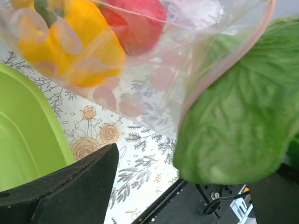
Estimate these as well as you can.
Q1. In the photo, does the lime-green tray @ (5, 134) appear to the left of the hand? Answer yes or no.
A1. Yes.

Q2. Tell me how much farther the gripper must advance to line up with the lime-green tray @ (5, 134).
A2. Approximately 76 millimetres.

